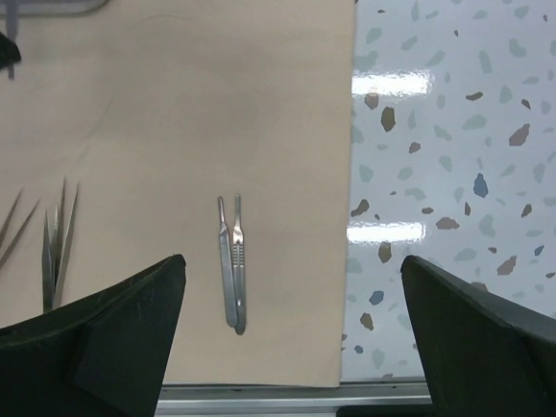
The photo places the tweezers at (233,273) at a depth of 35.3 cm.
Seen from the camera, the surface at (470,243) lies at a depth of 33.7 cm.
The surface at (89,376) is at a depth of 8.2 cm.
